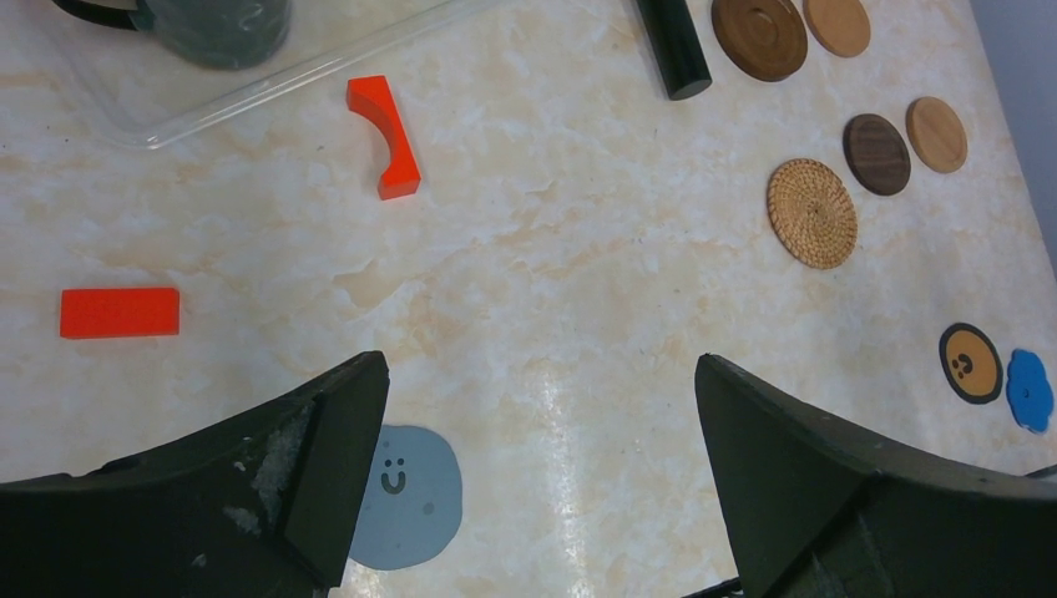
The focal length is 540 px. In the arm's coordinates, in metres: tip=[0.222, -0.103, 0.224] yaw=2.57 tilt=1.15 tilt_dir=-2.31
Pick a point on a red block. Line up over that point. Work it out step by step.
Red block: pixel (100, 312)
Spot straight below the gripper: (419, 407)
Gap right in the image ≈ -0.173 m
Gap up in the image ≈ 0.044 m
Image right, in the arm's axes = (cos(yaw), sin(yaw)) = (cos(2.57), sin(2.57)) = (-0.841, 0.541)
Image up, in the arm's axes = (-sin(yaw), cos(yaw)) = (-0.541, -0.841)
Move = gap right · image right + gap up · image up = -0.173 · (-0.841, 0.541) + 0.044 · (-0.541, -0.841) = (0.122, -0.131) m
New position = tip + move = (0.222, -0.103) + (0.122, -0.131) = (0.344, -0.234) m
Distance to move = √(0.122² + (-0.131)²) = 0.179 m
Lined up before moving (within 0.02 m)? 0.179 ≥ 0.02, so no
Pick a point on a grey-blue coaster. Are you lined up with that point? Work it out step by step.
Grey-blue coaster: pixel (409, 520)
Spot straight below the gripper: (419, 407)
Gap right in the image ≈ -0.003 m
Gap up in the image ≈ -0.068 m
Image right, in the arm's axes = (cos(yaw), sin(yaw)) = (cos(2.57), sin(2.57)) = (-0.841, 0.541)
Image up, in the arm's axes = (-sin(yaw), cos(yaw)) = (-0.541, -0.841)
Move = gap right · image right + gap up · image up = -0.003 · (-0.841, 0.541) + (-0.068) · (-0.541, -0.841) = (0.039, 0.056) m
New position = tip + move = (0.222, -0.103) + (0.039, 0.056) = (0.261, -0.047) m
Distance to move = √(0.039² + 0.056²) = 0.068 m
Lined up (within 0.02 m)? 0.068 ≥ 0.02, so no
